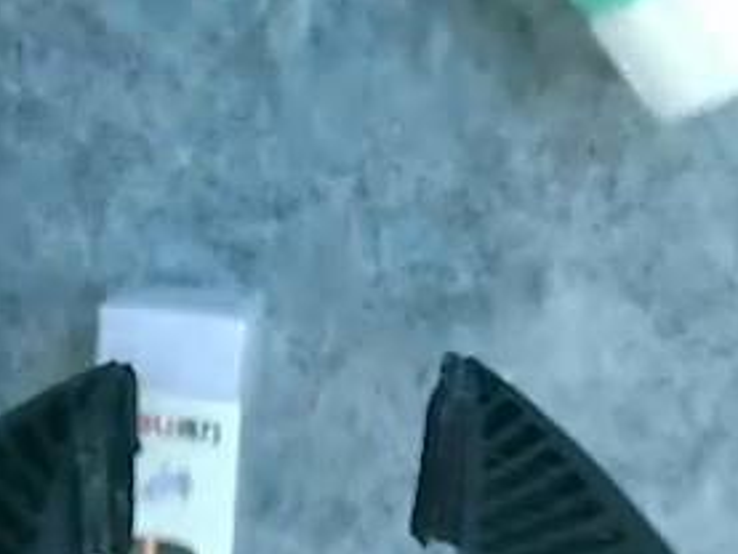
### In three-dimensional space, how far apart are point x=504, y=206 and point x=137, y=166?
4.0 centimetres

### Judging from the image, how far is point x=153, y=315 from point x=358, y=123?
3.0 centimetres

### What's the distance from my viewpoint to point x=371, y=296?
13.4 centimetres

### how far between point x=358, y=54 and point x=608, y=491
5.1 centimetres

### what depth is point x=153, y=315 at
12.4 centimetres

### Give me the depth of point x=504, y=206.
13.4 centimetres

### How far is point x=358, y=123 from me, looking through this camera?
13.0 centimetres

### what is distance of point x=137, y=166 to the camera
12.8 centimetres

